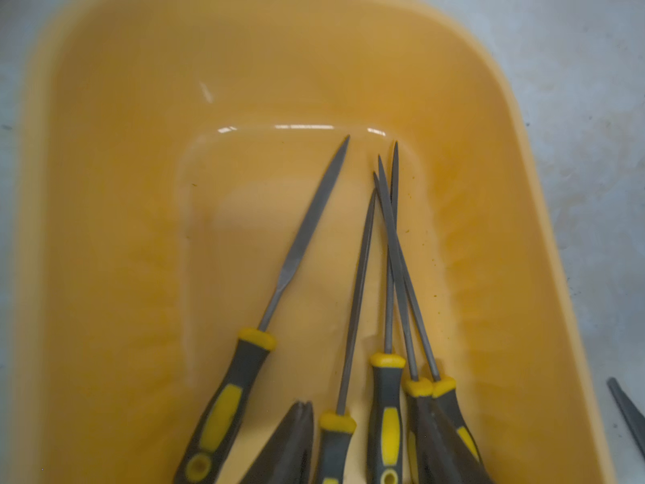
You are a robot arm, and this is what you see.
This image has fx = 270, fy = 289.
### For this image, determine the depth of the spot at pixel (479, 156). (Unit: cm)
about 12.6 cm

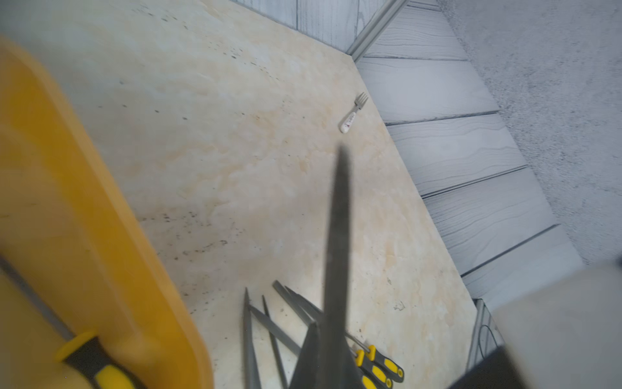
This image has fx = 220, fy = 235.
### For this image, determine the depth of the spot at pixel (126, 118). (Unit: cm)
about 19.0 cm

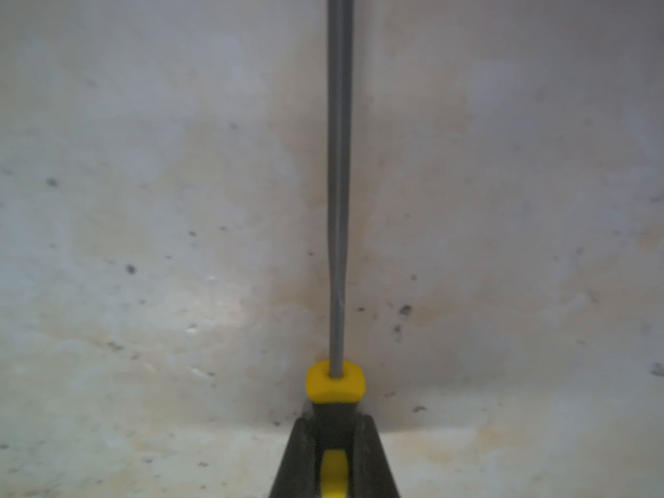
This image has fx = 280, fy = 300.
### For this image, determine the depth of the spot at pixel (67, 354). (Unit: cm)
about 8.0 cm

